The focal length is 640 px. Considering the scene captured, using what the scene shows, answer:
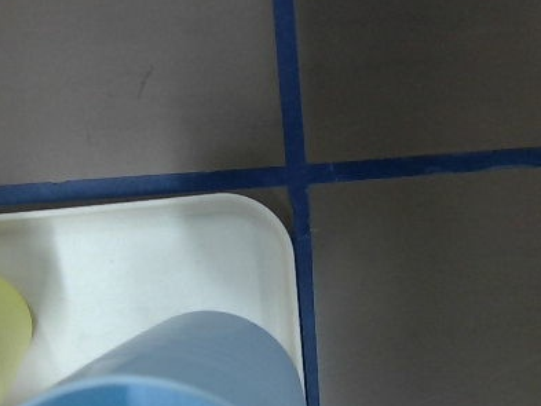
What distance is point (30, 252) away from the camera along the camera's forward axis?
318mm

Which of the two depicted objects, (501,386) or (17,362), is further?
(501,386)

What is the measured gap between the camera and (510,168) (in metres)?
0.326

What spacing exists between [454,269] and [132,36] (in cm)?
19.8

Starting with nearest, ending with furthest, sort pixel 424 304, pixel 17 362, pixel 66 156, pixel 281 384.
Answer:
1. pixel 281 384
2. pixel 17 362
3. pixel 66 156
4. pixel 424 304

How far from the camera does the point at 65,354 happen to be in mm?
326

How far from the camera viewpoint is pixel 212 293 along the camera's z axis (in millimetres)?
325

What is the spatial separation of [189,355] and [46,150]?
19.3 centimetres

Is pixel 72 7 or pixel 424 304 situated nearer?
pixel 72 7

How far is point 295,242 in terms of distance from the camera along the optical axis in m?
0.327

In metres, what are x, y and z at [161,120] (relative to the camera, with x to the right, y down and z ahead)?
(-0.053, -0.040, 0.314)

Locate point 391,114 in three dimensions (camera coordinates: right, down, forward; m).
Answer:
(0.060, -0.043, 0.319)

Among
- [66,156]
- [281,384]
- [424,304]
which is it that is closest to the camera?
[281,384]

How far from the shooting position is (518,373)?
1.125 feet

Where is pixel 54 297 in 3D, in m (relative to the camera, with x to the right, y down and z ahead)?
(-0.110, 0.048, 0.322)

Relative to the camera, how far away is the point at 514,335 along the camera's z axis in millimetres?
340

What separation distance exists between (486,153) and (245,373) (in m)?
0.214

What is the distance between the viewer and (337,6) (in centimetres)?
31.1

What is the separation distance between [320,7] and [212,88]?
0.063 m

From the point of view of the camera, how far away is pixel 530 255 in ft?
1.094

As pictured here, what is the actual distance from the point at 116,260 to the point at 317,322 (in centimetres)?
10.9

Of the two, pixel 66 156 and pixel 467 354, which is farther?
pixel 467 354

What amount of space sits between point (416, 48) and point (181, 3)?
0.114 metres
